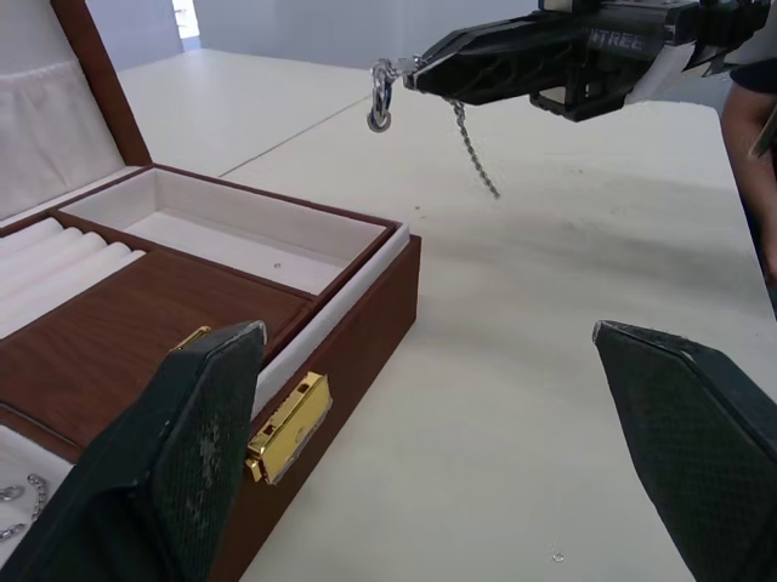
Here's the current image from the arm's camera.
the gold clasp at (288,418) real-world length = 3.7 centimetres
the gold clasp at (288,418) depth from viewpoint = 14.1 centimetres
